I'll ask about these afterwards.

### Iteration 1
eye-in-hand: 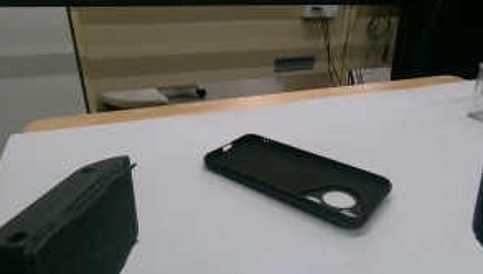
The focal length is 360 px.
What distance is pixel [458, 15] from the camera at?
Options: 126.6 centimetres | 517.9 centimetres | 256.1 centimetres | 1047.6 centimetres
126.6 centimetres

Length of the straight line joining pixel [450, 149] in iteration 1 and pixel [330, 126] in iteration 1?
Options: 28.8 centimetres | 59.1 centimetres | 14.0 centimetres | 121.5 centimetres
14.0 centimetres

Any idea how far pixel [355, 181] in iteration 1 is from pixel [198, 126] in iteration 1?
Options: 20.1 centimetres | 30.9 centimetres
20.1 centimetres


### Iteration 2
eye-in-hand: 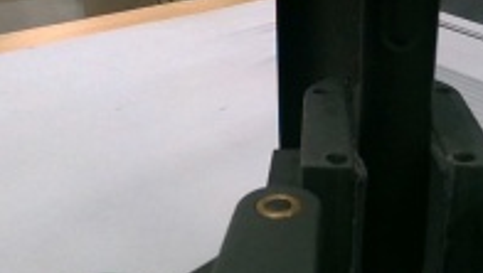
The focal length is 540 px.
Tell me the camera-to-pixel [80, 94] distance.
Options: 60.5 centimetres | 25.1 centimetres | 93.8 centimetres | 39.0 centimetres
39.0 centimetres

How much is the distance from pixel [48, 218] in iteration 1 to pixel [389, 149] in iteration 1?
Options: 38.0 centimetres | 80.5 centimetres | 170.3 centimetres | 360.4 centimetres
38.0 centimetres

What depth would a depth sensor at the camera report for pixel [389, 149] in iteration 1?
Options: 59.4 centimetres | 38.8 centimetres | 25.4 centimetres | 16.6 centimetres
38.8 centimetres


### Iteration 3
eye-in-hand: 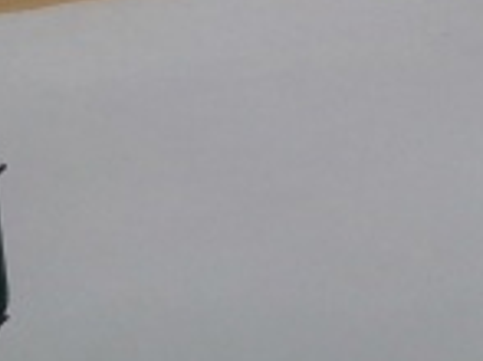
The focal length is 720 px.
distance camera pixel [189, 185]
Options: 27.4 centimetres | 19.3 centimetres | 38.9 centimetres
27.4 centimetres

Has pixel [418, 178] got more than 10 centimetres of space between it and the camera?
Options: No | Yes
Yes

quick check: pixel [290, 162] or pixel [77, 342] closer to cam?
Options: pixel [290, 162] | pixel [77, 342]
pixel [77, 342]

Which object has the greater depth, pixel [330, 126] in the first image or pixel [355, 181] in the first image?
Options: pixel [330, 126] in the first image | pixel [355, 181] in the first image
pixel [330, 126] in the first image

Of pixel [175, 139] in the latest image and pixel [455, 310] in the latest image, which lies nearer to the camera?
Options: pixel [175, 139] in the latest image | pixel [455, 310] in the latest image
pixel [455, 310] in the latest image

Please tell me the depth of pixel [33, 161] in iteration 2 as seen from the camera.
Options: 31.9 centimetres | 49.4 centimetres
31.9 centimetres

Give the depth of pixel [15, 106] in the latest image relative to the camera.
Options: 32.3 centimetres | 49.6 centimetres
32.3 centimetres

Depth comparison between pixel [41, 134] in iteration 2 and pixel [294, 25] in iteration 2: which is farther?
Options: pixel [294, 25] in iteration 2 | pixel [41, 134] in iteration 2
pixel [41, 134] in iteration 2

